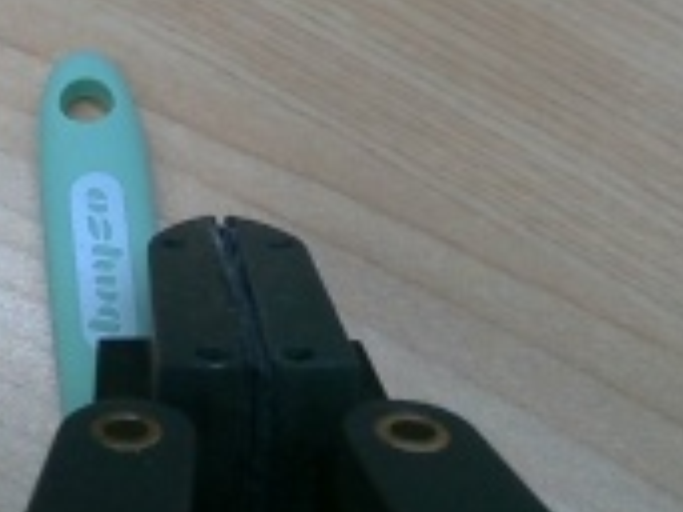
Prompt: Which lies at the greater depth: the teal utensil handle at x=93, y=206 or the spot at pixel x=625, y=30? Return JSON.
Response: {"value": "spot at pixel x=625, y=30"}

Prompt: Say whether the spot at pixel x=301, y=62 sits closer to the lens than the spot at pixel x=245, y=478 does. Return JSON.
Response: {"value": false}

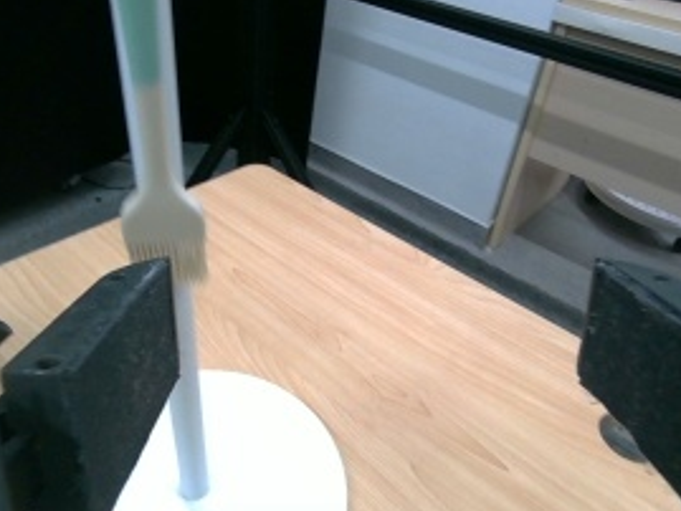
Prompt: Which lies at the greater depth: the pole at x=191, y=406 or the spot at pixel x=31, y=26? Return JSON.
Response: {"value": "spot at pixel x=31, y=26"}

Prompt: Say whether the spot at pixel x=560, y=87 sits closer to the lens than the spot at pixel x=381, y=175 does. Return JSON.
Response: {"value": true}

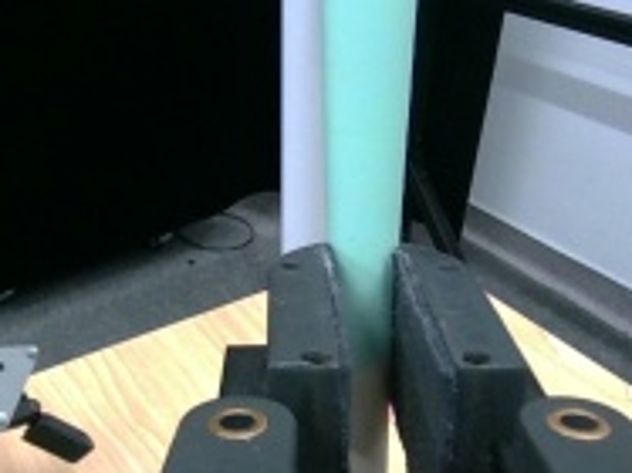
Prompt: Which lies at the greater depth: the handle at x=370, y=92 or the spot at pixel x=620, y=119? Return JSON.
Response: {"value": "spot at pixel x=620, y=119"}

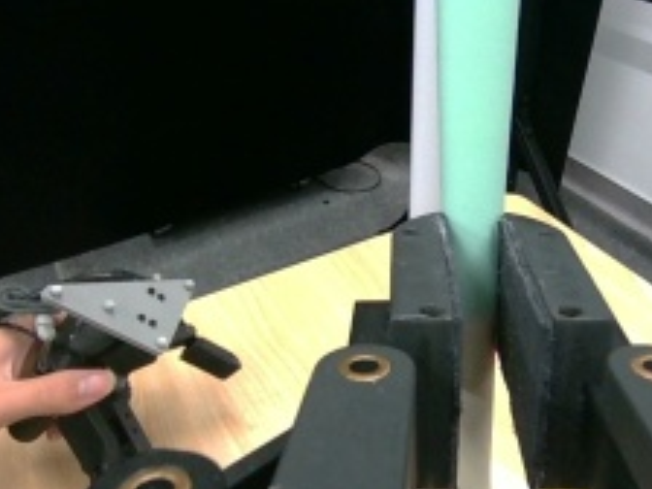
Prompt: Which lies at the greater depth: the spot at pixel x=548, y=181 or the teal handle at x=478, y=65? Return JSON.
Response: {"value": "spot at pixel x=548, y=181"}

